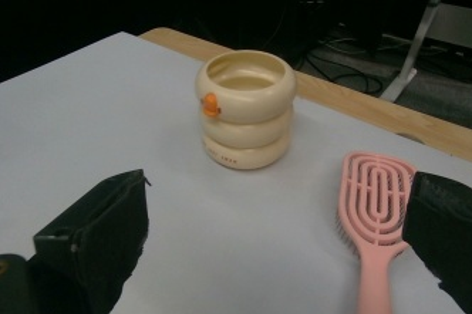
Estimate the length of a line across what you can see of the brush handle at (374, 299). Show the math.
Real size ≈ 2.2 cm
Edge pixels: (358, 299), (390, 299)
Size in the image = 390 - 358 = 32 px
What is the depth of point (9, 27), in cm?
57.7
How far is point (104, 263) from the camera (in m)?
0.07
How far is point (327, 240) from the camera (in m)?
0.28
